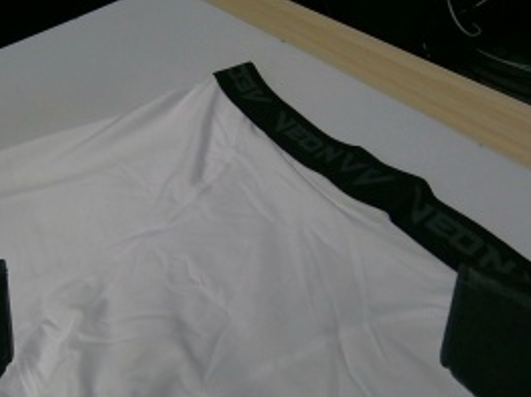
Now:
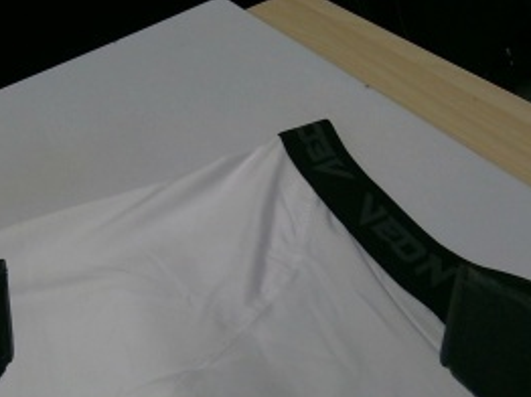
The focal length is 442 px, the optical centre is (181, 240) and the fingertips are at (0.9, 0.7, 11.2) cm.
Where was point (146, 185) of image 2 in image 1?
[109, 116]
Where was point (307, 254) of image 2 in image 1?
[236, 152]
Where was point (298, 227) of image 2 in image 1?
[230, 136]
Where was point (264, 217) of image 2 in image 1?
[203, 132]
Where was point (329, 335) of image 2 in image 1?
[253, 199]
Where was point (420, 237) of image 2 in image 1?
[320, 136]
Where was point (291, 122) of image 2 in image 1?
[223, 65]
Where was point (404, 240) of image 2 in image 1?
[308, 138]
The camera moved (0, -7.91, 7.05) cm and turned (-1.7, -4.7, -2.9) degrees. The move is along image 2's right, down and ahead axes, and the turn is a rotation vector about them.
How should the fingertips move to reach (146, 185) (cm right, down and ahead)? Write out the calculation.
Match in image 1: (109, 116)
Lens distortion: small
Without the rotation = (109, 116) rotated by (1.7, 4.7, 2.9) degrees = (152, 100)
Shift in y = 100 - 185 = -85 px
Pixels from centre = 100 - 240 = -140 px
Depth = (focal length * move down - pixels from centre * move ahead) / shift = (442 * (-7.91) - (-140) * 7.05) / (-85) = (-3496.22 - (-987)) / (-85) = -2509.22 / (-85) = 29.5 cm
Right of the camera = (x - centre x) * depth / focal length = (146 - 181) * 29.5 / 442 = -2.3 cm
Down from the camera = (y - centre y) * depth / focal length = (185 - 240) * 29.5 / 442 = -3.7 cm
Offset = (right, down, depth) - fingertips = (-2.3, -3.7, 29.5) - (0.9, 0.7, 11.2) = (-3.2, -4.4, 18.3) cm
Is that point where the fingertips would close? no
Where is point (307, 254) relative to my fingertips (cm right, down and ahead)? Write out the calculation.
Match in image 1: (236, 152)
Lens distortion: small
Without the rotation = (236, 152) rotated by (1.7, 4.7, 2.9) degrees = (279, 141)
Shift in y = 141 - 254 = -113 px
Pixels from centre = 141 - 240 = -99 px
Depth = (focal length * move down - pixels from centre * move ahead) / shift = (442 * (-7.91) - (-99) * 7.05) / (-113) = (-3496.22 - (-697.95)) / (-113) = -2798.27 / (-113) = 24.8 cm
Right of the camera = (x - centre x) * depth / focal length = (307 - 181) * 24.8 / 442 = 7.1 cm
Down from the camera = (y - centre y) * depth / focal length = (254 - 240) * 24.8 / 442 = 0.8 cm
Offset = (right, down, depth) - fingertips = (7.1, 0.8, 24.8) - (0.9, 0.7, 11.2) = (6.2, 0.1, 13.6) cm
Is that point where the fingertips would close? no
